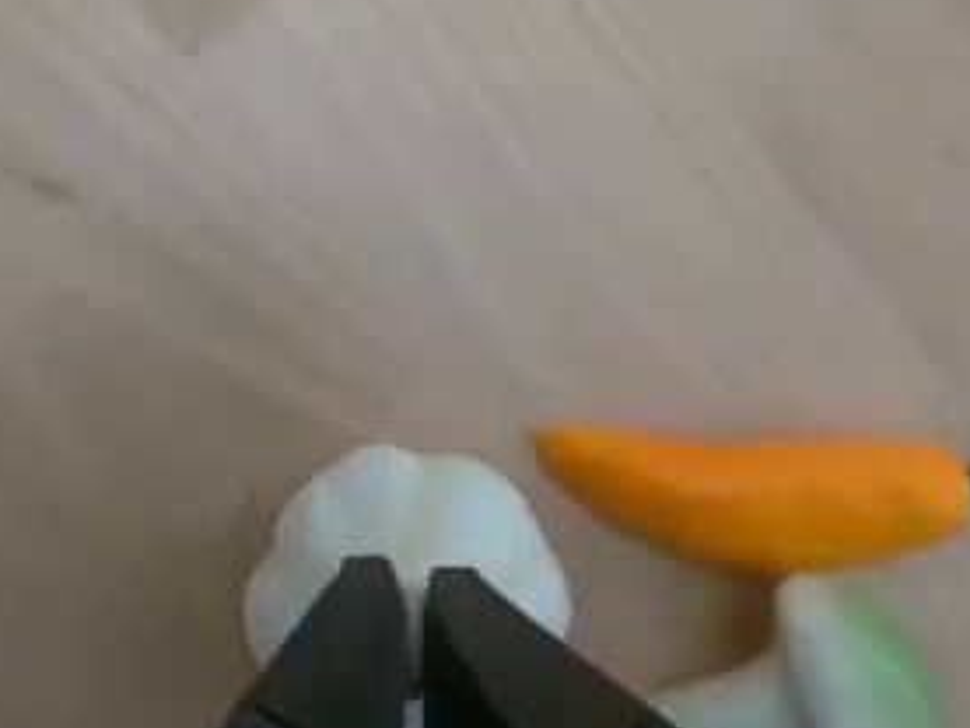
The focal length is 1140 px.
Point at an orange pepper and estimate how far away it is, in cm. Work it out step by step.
Position in the image: (758, 491)
Edge pixels: (786, 572), (787, 439)
Size in pixels = sqrt((787 - 786)^2 + (572 - 439)^2) = 133 px
Real size ≈ 1.6 cm
Distance from the camera = focal length * real size / size in pixels = 1140 * 1.6 / 133 = 13.7 cm
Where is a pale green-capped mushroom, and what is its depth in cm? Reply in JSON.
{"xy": [828, 694], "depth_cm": 13.1}
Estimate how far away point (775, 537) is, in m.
0.14
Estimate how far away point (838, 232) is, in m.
0.15
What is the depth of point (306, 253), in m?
0.14
